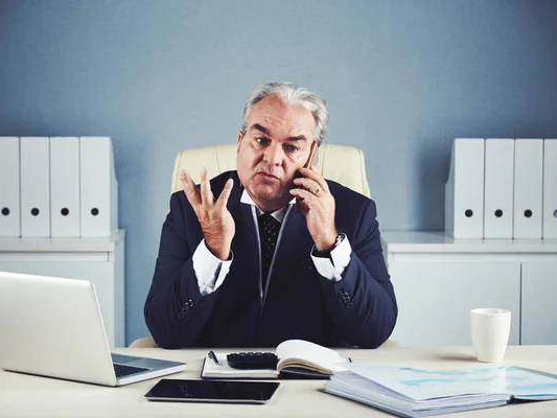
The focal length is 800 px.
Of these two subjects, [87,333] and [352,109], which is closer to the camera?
[87,333]

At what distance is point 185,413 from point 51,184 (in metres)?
2.07

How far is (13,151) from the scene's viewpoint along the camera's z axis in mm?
3028

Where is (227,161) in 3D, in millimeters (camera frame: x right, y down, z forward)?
(-150, -139, 2340)

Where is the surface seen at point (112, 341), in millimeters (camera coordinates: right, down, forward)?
(-621, 494, 2989)

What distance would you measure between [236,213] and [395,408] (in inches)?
37.4

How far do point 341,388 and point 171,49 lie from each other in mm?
2391

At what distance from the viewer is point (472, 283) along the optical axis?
118 inches

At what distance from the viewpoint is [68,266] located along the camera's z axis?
9.58 ft

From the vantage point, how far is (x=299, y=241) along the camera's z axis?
1.99 m

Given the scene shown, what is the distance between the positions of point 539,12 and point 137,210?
1896mm

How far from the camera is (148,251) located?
11.2 feet

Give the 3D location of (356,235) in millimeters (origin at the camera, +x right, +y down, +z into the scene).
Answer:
(197, 67, 2025)

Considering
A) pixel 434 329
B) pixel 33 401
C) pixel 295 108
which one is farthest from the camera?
pixel 434 329

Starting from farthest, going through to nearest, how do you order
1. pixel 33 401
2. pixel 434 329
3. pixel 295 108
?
pixel 434 329, pixel 295 108, pixel 33 401

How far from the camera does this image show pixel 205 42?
337 centimetres

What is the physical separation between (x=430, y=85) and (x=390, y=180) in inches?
17.1

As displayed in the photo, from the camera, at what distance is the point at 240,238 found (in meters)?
1.98

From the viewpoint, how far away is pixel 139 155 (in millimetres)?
3390

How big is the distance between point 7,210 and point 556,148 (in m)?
2.12

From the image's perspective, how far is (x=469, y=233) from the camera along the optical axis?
3.14m

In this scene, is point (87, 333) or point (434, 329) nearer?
point (87, 333)
